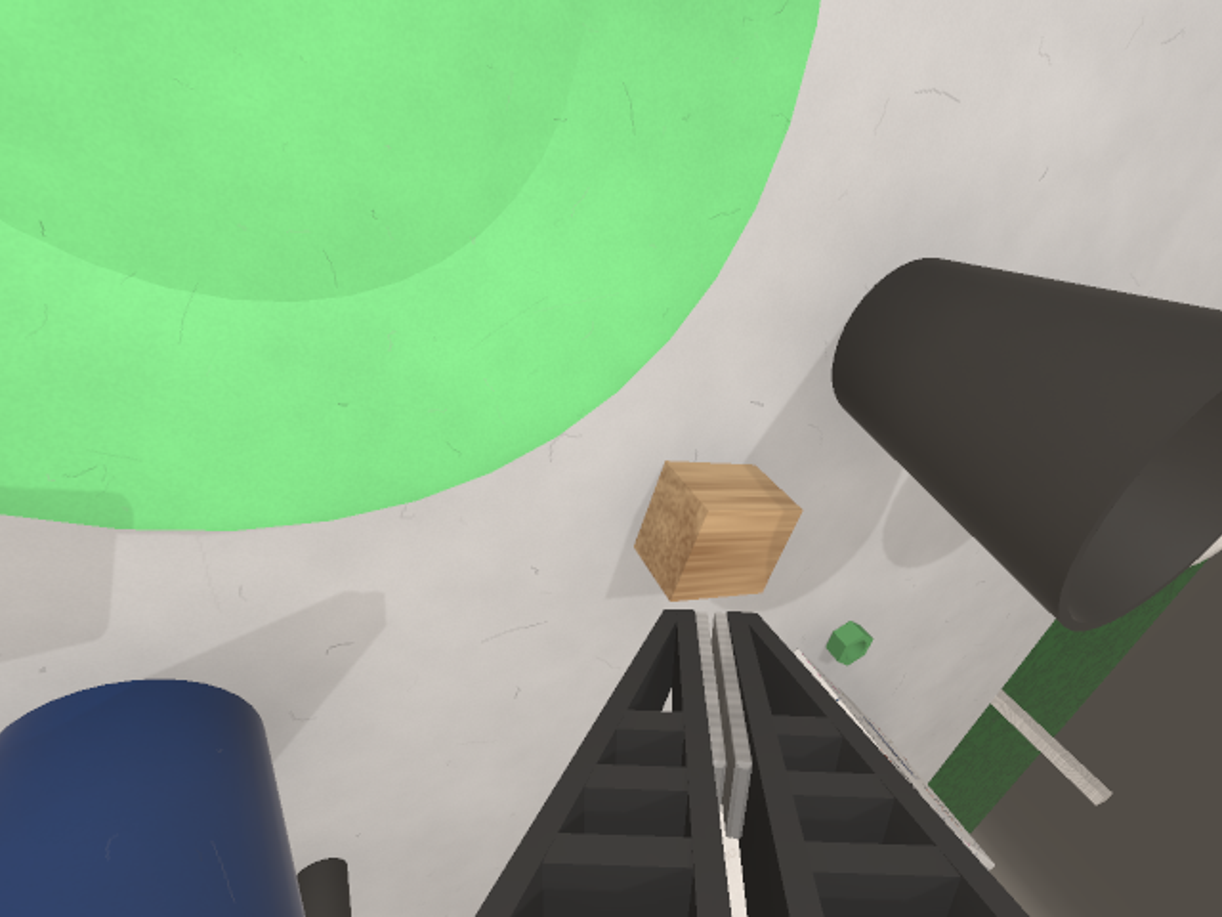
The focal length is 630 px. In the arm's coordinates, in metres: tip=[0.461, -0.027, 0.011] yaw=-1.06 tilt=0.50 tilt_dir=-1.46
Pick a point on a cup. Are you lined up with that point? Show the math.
Cup: at (1077, 421)
Where the gripper would land: (524, 374)
Offset right in the picture ≈ 0.105 m
Offset up in the picture ≈ 0.002 m
Picture right, in the arm's axes = (cos(yaw), sin(yaw)) = (cos(-1.06), sin(-1.06)) = (0.489, -0.872)
Picture up, in the arm's axes = (-sin(yaw), cos(yaw)) = (0.872, 0.489)
Move = offset right · picture right + offset up · picture up = 0.105 · (0.489, -0.872) + 0.002 · (0.872, 0.489) = (0.053, -0.091) m
New position = tip + move = (0.461, -0.027) + (0.053, -0.091) = (0.514, -0.118) m
Length of the move = √(0.053² + (-0.091)²) = 0.105 m
Lined up (within 0.02 m)? 0.105 ≥ 0.02, so no
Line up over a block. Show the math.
Block: at (715, 530)
Where the gripper would land: (524, 374)
Offset right in the picture ≈ 0.051 m
Offset up in the picture ≈ -0.055 m
Picture right, in the arm's axes = (cos(yaw), sin(yaw)) = (cos(-1.06), sin(-1.06)) = (0.489, -0.872)
Picture up, in the arm's axes = (-sin(yaw), cos(yaw)) = (0.872, 0.489)
Move = offset right · picture right + offset up · picture up = 0.051 · (0.489, -0.872) + (-0.055) · (0.872, 0.489) = (-0.023, -0.071) m
New position = tip + move = (0.461, -0.027) + (-0.023, -0.071) = (0.438, -0.098) m
Length of the move = √((-0.023)² + (-0.071)²) = 0.075 m
Lined up to begin with (within 0.02 m)? 0.075 ≥ 0.02, so no
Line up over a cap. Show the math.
Cap: at (325, 889)
Where the gripper would land: (524, 374)
Offset right in the picture ≈ -0.086 m
Offset up in the picture ≈ -0.190 m
Picture right, in the arm's axes = (cos(yaw), sin(yaw)) = (cos(-1.06), sin(-1.06)) = (0.489, -0.872)
Picture up, in the arm's axes = (-sin(yaw), cos(yaw)) = (0.872, 0.489)
Move = offset right · picture right + offset up · picture up = -0.086 · (0.489, -0.872) + (-0.190) · (0.872, 0.489) = (-0.208, -0.018) m
New position = tip + move = (0.461, -0.027) + (-0.208, -0.018) = (0.253, -0.045) m
Length of the move = √((-0.208)² + (-0.018)²) = 0.209 m
Lined up to begin with (within 0.02 m)? 0.209 ≥ 0.02, so no
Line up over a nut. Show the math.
Nut: at (846, 639)
Where the gripper would land: (524, 374)
Offset right in the picture ≈ 0.153 m
Offset up in the picture ≈ -0.175 m
Picture right, in the arm's axes = (cos(yaw), sin(yaw)) = (cos(-1.06), sin(-1.06)) = (0.489, -0.872)
Picture up, in the arm's axes = (-sin(yaw), cos(yaw)) = (0.872, 0.489)
Move = offset right · picture right + offset up · picture up = 0.153 · (0.489, -0.872) + (-0.175) · (0.872, 0.489) = (-0.078, -0.219) m
New position = tip + move = (0.461, -0.027) + (-0.078, -0.219) = (0.383, -0.246) m
Length of the move = √((-0.078)² + (-0.219)²) = 0.232 m
Lined up to begin with (within 0.02 m)? 0.232 ≥ 0.02, so no
